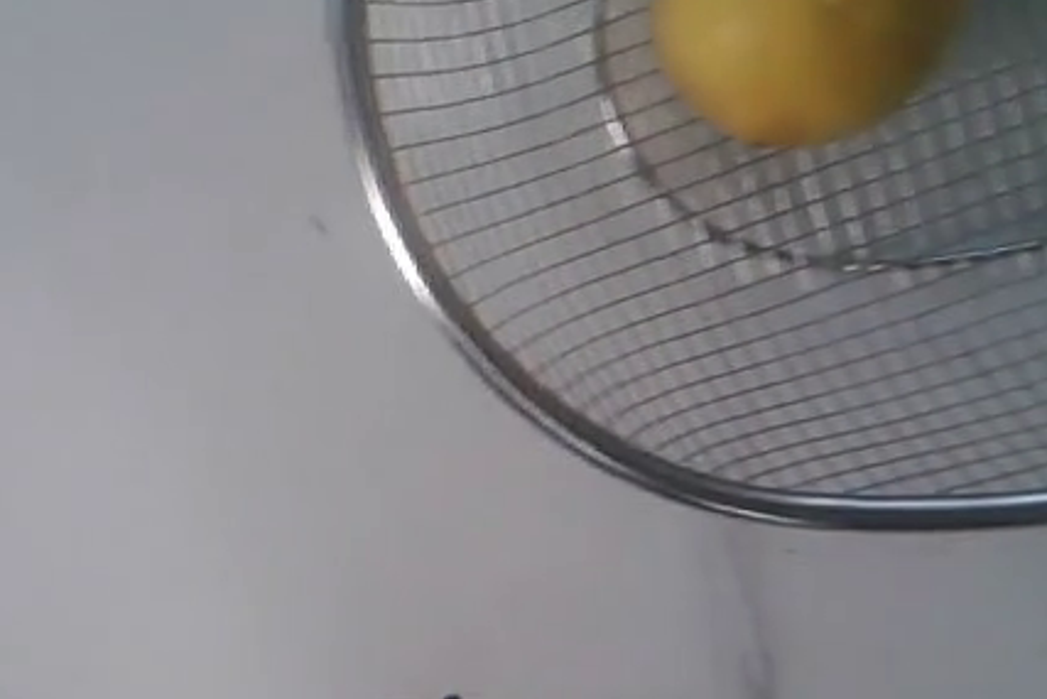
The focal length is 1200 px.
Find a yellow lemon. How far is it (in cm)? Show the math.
Position in the image: (798, 42)
Endpoints: (655, 42), (947, 42)
Apparent size = 947 - 655 = 292 px
Real size ≈ 5.1 cm
Distance from the camera = focal length * real size / apparent size = 1200 * 5.1 / 292 = 21.0 cm
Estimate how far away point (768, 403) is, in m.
0.284
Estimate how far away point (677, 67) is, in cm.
22.6
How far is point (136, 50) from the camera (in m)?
0.274
